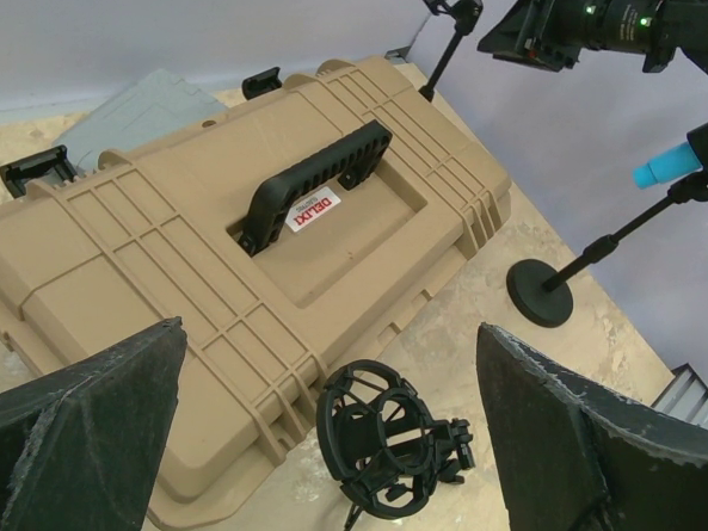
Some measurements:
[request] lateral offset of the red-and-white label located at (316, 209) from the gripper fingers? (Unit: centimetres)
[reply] Close to 2.6 cm to the left.
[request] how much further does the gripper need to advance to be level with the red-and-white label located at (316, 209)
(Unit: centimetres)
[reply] That'd be 22.7 cm.
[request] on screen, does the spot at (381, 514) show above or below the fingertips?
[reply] The spot at (381, 514) appears below the fingertips in the picture.
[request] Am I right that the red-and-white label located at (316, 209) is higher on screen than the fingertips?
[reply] Yes.
